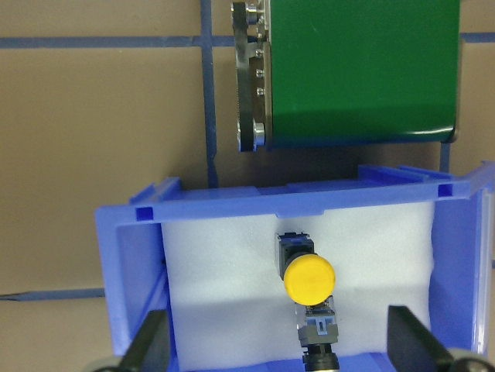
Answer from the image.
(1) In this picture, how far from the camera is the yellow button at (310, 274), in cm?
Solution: 27 centimeters or so.
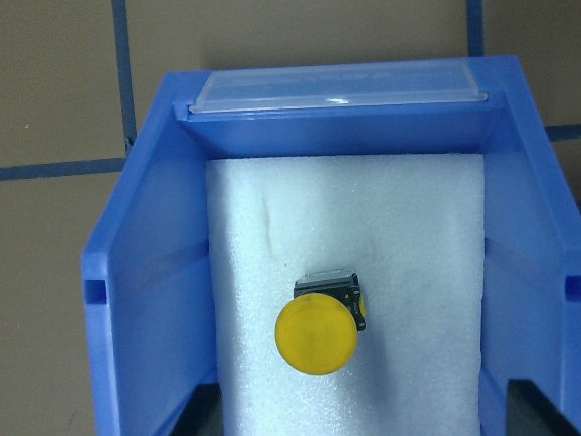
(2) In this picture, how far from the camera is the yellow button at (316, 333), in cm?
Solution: 21 centimeters or so.
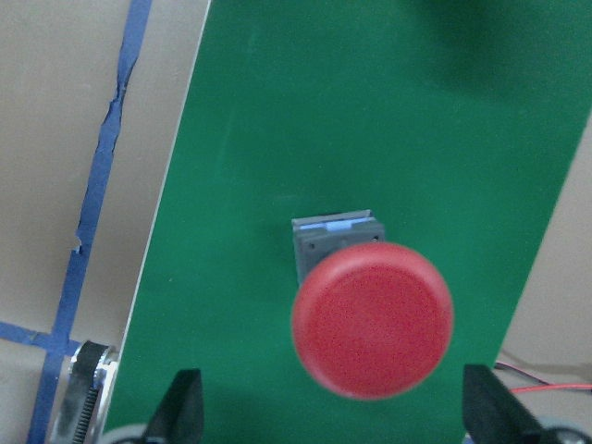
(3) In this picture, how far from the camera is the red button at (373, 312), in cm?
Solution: 12 centimeters or so.
